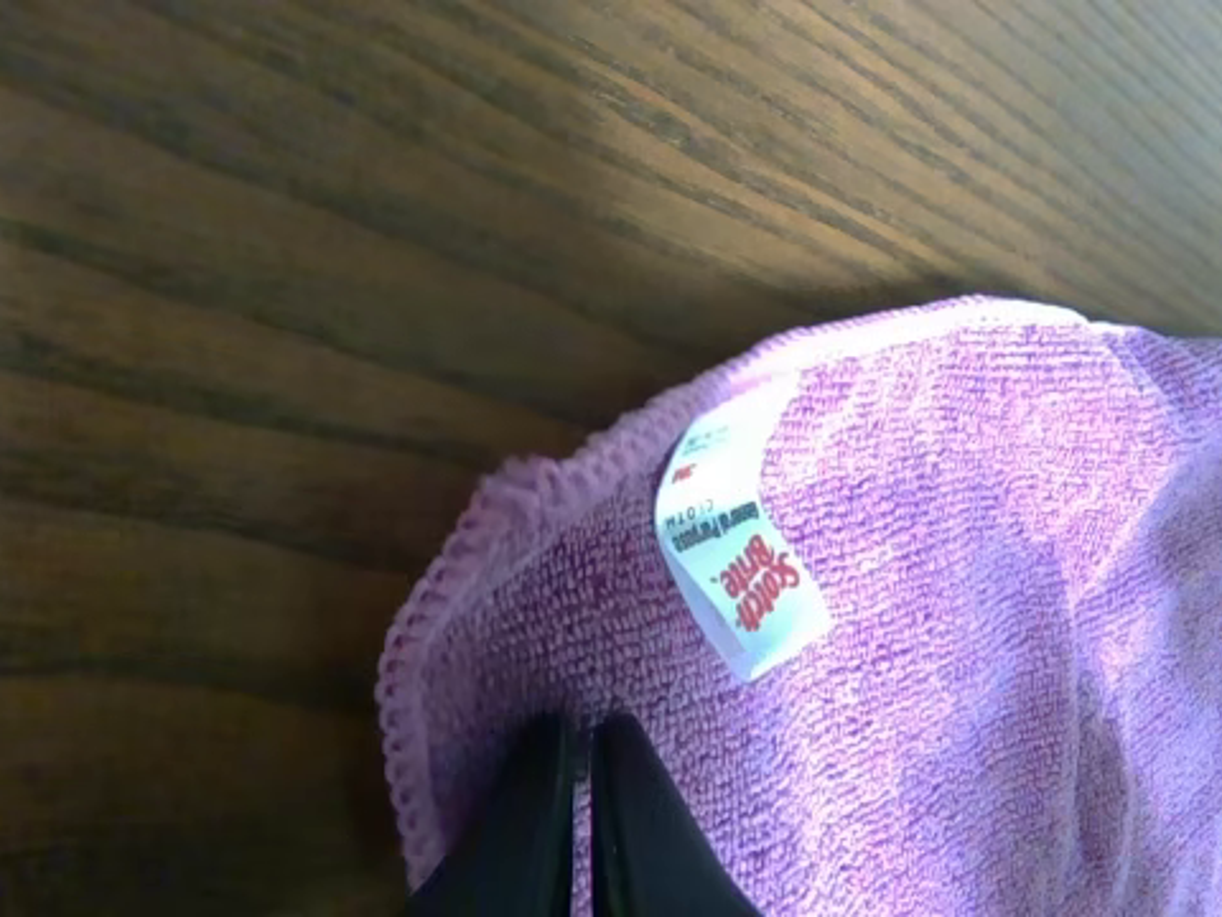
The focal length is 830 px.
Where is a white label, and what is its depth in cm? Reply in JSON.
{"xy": [752, 594], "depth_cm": 11.1}
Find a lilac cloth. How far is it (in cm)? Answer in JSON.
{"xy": [1073, 492], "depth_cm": 15.7}
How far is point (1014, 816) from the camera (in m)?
0.149
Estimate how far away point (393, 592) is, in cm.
8.7
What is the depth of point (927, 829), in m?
0.136
